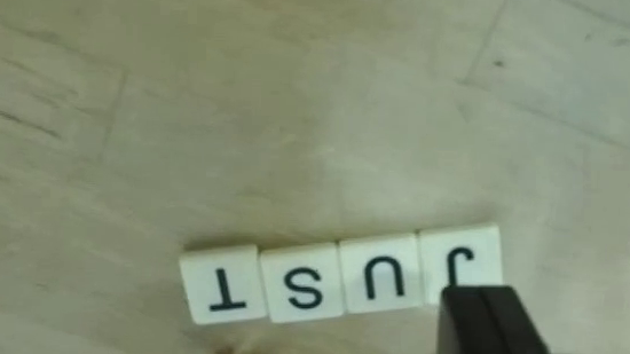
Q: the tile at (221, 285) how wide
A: 1.8 centimetres
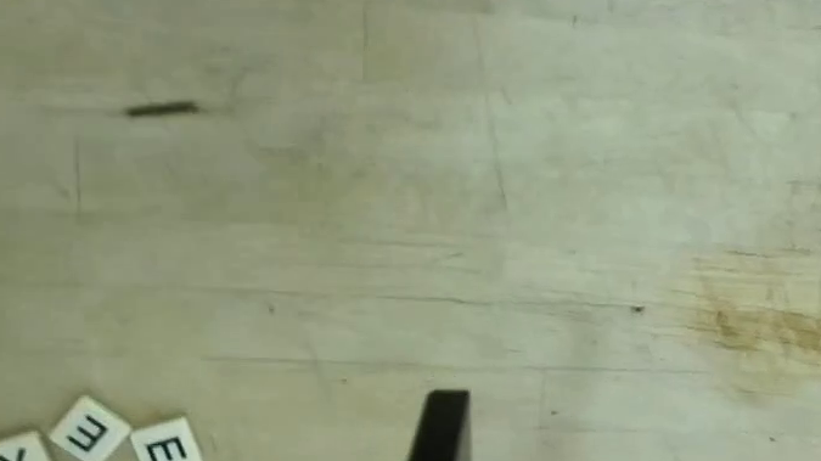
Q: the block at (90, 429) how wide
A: 1.9 centimetres
